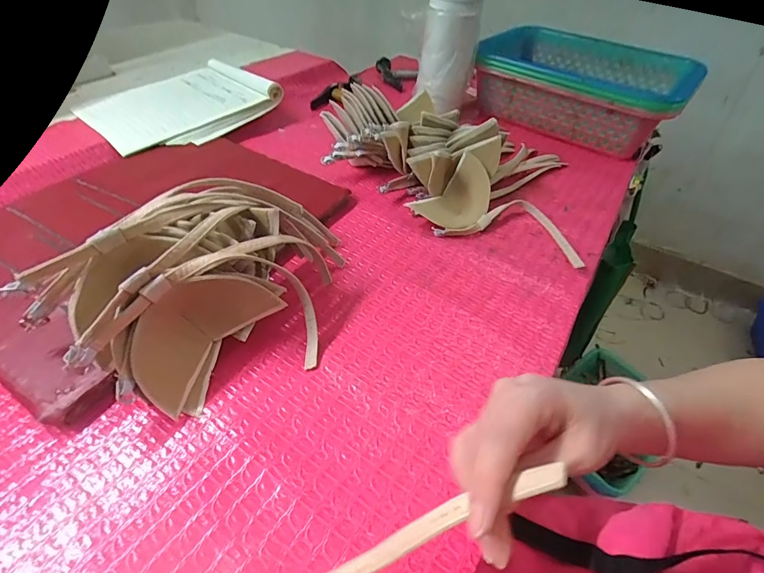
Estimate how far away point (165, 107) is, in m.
0.660
